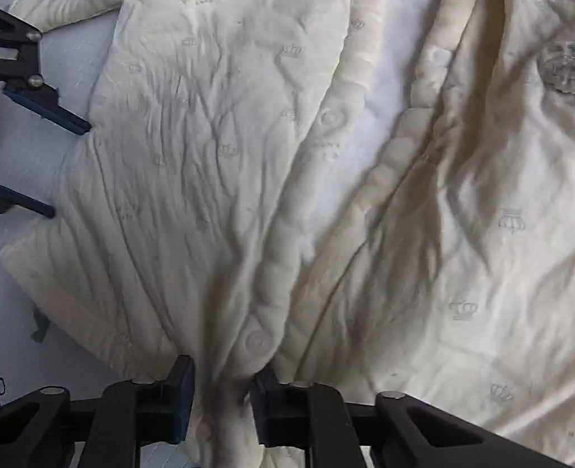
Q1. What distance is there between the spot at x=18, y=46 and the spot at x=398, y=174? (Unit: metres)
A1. About 0.200 metres

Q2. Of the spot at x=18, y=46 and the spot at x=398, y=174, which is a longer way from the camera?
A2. The spot at x=18, y=46

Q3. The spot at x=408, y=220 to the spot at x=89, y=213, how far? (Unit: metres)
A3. About 0.155 metres

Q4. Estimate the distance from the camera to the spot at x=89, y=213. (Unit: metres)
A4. About 0.199 metres

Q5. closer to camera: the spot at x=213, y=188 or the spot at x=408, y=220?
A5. The spot at x=408, y=220

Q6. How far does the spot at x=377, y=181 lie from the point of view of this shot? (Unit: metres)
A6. About 0.150 metres

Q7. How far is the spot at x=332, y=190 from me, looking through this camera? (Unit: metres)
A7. About 0.155 metres

